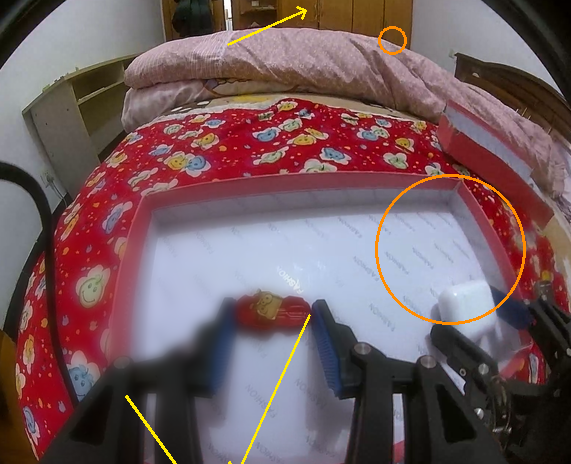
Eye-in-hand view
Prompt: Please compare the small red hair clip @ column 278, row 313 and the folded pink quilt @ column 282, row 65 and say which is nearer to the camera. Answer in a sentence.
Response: Comparing how far the small red hair clip @ column 278, row 313 and the folded pink quilt @ column 282, row 65 are from the camera, the nearer is the small red hair clip.

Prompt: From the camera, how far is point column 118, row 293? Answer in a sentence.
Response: Relative to the camera, point column 118, row 293 sits at a depth of 9.3 cm.

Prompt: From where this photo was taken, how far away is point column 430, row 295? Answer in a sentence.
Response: The camera is separated from point column 430, row 295 by 13.5 cm.

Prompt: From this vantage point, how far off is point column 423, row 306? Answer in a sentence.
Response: The camera sees point column 423, row 306 at a depth of 13.0 cm.

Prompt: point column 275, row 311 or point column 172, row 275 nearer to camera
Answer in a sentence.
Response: In the depth comparison of point column 275, row 311 and point column 172, row 275, the closer one is point column 275, row 311.

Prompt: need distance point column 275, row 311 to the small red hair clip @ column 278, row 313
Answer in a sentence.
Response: As the crow flies, point column 275, row 311 to the small red hair clip @ column 278, row 313 is 0.3 cm.

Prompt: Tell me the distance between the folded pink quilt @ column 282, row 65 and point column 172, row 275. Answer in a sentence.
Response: The distance of the folded pink quilt @ column 282, row 65 from point column 172, row 275 is about 55.6 cm.

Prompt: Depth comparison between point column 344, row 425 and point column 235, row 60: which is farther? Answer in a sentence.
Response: Of the two, point column 344, row 425 and point column 235, row 60, the farther is point column 235, row 60.

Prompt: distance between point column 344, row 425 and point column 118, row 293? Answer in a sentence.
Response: In the real scene, point column 344, row 425 and point column 118, row 293 are separated by 14.3 cm, point to point.

